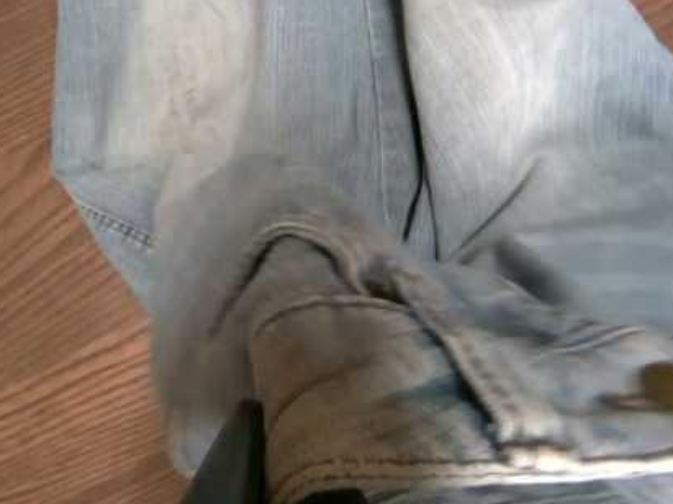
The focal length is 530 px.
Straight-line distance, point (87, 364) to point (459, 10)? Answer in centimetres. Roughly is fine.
27 centimetres

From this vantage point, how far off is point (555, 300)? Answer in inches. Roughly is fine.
11 inches

